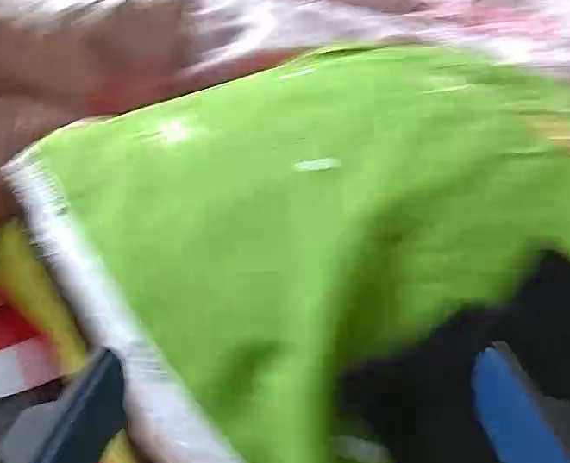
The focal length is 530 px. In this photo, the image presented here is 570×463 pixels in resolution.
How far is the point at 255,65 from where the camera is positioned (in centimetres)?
51.9

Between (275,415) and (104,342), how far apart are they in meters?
0.092

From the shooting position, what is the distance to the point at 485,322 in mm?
201

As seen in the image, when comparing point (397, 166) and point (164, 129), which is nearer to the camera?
point (397, 166)

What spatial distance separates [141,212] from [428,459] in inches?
7.23

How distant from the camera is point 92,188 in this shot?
297mm

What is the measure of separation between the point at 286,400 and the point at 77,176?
0.199m

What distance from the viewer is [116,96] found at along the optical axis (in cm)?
48.4

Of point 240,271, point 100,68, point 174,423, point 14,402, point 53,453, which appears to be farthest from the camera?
point 100,68

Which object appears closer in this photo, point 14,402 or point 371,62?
point 14,402

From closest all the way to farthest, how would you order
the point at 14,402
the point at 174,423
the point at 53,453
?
the point at 53,453 → the point at 174,423 → the point at 14,402

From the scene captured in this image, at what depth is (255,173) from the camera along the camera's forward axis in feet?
0.922

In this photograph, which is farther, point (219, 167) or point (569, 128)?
point (569, 128)

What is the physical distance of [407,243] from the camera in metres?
0.235

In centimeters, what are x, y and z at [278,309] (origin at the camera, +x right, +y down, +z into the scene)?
(-0.3, 3.2, 21.5)

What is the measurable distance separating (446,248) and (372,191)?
47 millimetres

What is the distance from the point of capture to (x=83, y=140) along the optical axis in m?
0.337

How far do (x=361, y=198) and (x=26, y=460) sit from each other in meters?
0.203

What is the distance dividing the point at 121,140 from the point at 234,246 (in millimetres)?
137

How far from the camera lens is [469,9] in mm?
1100

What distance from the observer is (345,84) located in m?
0.359

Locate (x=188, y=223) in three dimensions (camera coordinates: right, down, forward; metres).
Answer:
(-0.047, -0.004, 0.259)

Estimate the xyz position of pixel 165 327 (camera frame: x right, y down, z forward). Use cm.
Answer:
(-5.1, 4.1, 22.1)
